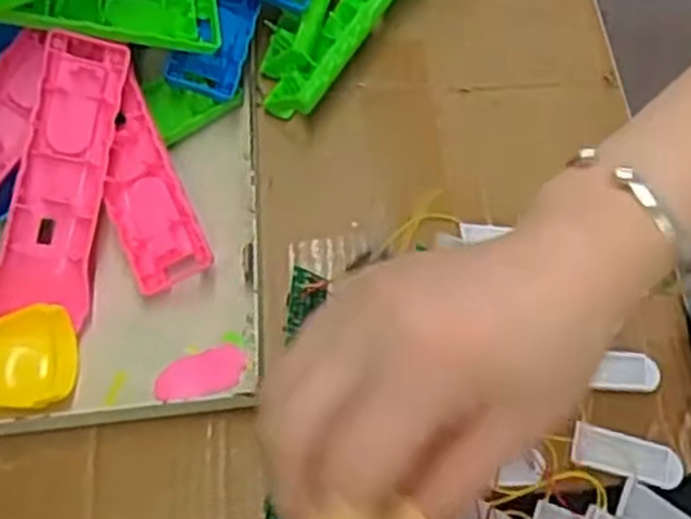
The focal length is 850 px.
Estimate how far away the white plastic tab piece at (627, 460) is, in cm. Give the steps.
Endpoints: (572, 442), (684, 473)
Real span ≈ 6.1 cm
Span in the image = sqrt((684 - 572)^2 + (473 - 442)^2) = 116 px
Depth = focal length * real span / span in the image = 850 * 6.1 / 116 = 44.7 cm
